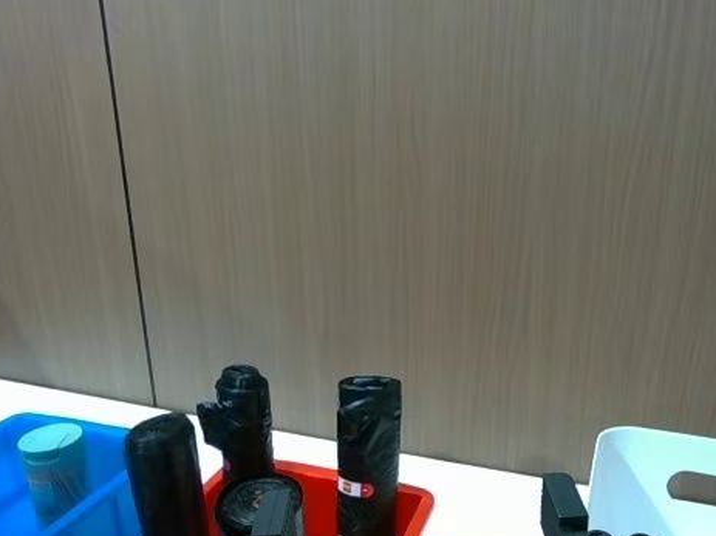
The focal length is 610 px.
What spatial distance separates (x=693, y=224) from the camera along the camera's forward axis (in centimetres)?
48.2

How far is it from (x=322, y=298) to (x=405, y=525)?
25.9 cm

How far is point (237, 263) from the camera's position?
0.664 metres

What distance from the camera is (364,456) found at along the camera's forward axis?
0.419 metres

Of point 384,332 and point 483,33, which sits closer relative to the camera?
point 483,33

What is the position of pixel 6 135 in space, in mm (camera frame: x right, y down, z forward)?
(-398, -150, 732)

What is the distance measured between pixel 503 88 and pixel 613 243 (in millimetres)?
162

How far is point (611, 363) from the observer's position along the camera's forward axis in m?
0.538

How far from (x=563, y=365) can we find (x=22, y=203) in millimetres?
640

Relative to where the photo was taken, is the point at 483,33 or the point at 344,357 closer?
the point at 483,33

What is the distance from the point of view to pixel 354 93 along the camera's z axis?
0.570 metres

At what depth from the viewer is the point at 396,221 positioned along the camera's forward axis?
0.585m

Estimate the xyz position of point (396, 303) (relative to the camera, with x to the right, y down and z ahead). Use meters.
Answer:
(0.039, 0.036, 0.606)

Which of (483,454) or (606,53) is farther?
(483,454)

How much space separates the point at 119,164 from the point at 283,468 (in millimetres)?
390

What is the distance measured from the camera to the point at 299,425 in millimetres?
690

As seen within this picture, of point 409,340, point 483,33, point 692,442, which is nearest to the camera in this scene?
point 692,442

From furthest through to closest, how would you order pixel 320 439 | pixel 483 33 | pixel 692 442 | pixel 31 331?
1. pixel 31 331
2. pixel 320 439
3. pixel 483 33
4. pixel 692 442

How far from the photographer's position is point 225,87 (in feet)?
2.037

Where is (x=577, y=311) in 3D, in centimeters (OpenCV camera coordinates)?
(20.0, 3.9, 53.9)

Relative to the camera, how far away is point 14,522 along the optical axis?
0.547 metres

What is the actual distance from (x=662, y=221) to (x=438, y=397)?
273 mm

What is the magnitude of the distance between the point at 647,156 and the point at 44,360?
0.748 m
